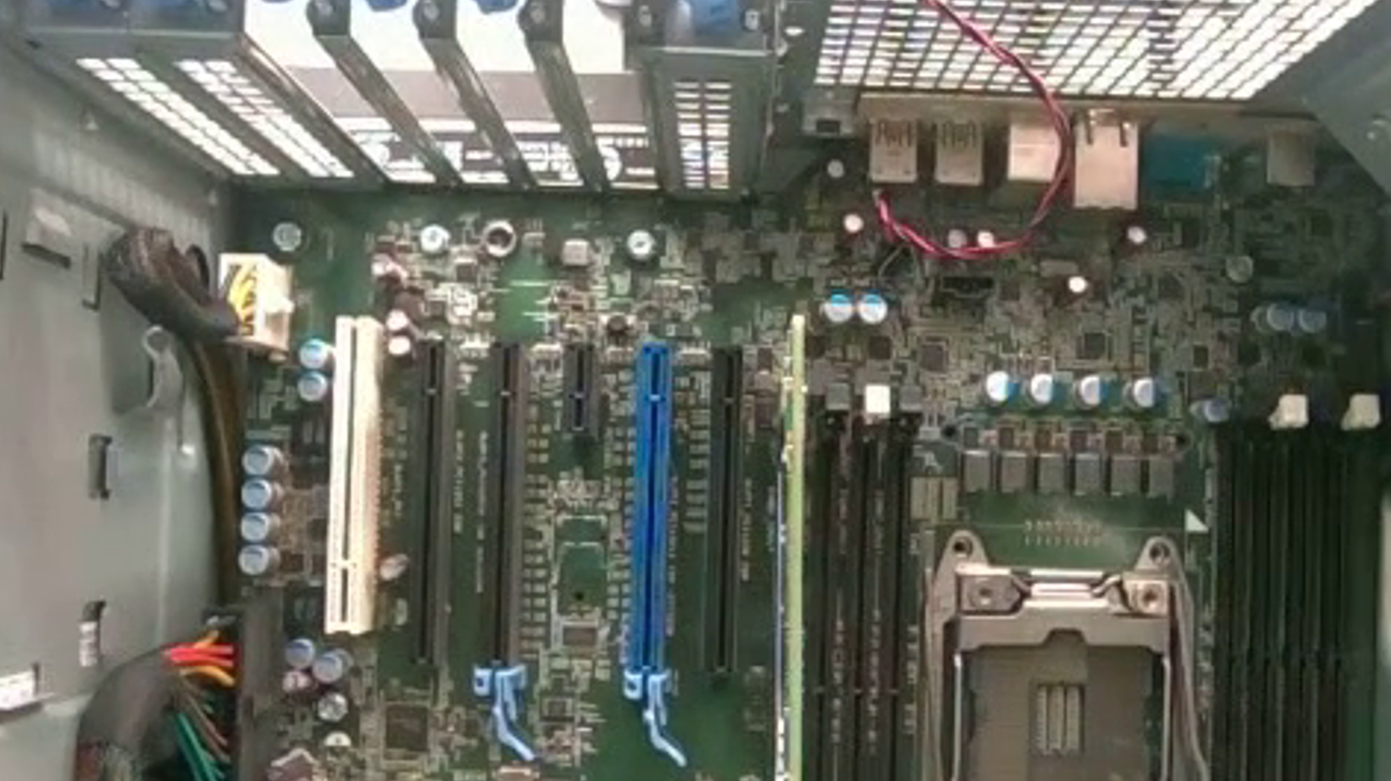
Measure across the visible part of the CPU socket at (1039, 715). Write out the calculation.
Actual size: about 7.7 cm
Edges: (923, 714), (1194, 718)
Size in pixels = sqrt((1194 - 923)^2 + (718 - 714)^2) = 271 px
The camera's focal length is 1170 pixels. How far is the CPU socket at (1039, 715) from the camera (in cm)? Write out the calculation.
Distance from the camera = focal length * actual size / size in pixels = 1170 * 7.7 / 271 = 33.2 cm
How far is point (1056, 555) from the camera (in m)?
0.327
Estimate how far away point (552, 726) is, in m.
0.324
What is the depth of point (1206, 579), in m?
0.327
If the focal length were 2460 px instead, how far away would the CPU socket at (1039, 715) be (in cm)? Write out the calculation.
Distance from the camera = focal length * actual size / size in pixels = 2460 * 7.7 / 271 = 69.9 cm
